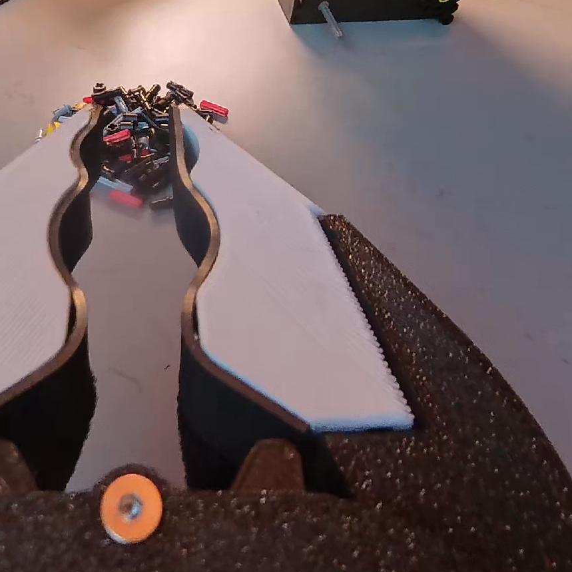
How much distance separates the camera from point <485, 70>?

That's 33.6 centimeters.

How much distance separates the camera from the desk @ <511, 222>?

That's 26.9 centimeters.

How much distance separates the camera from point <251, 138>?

That's 27.3 centimeters.

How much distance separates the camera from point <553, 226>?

That's 27.2 centimeters.

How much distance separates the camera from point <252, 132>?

That's 27.6 centimeters.

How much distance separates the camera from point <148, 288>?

That's 21.5 centimeters.

